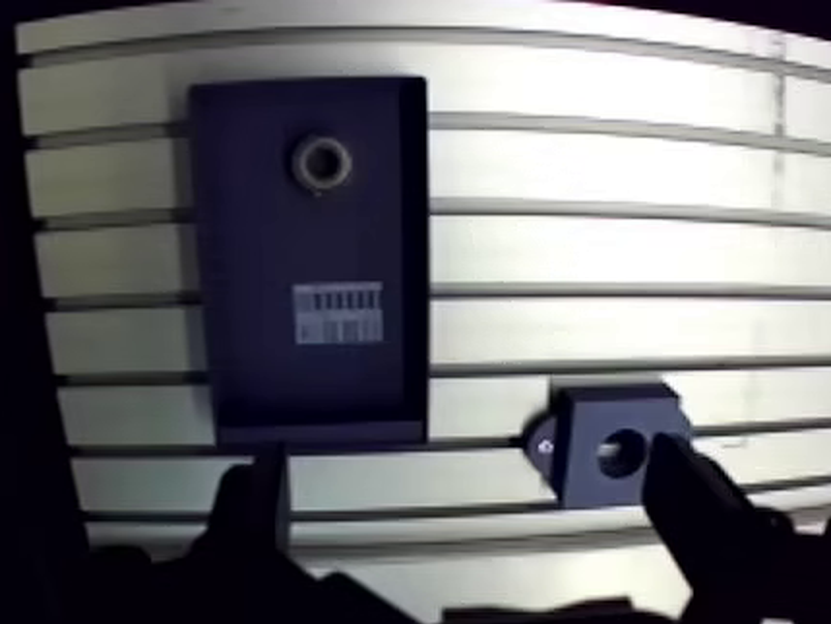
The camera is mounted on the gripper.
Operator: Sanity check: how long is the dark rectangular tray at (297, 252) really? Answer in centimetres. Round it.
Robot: 21 centimetres
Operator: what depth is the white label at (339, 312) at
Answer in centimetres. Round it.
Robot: 43 centimetres
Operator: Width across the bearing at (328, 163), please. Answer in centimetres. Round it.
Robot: 3 centimetres
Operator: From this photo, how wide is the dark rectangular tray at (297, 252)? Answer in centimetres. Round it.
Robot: 13 centimetres
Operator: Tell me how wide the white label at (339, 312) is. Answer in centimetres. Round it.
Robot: 4 centimetres
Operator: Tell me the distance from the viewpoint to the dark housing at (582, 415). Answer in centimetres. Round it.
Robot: 44 centimetres
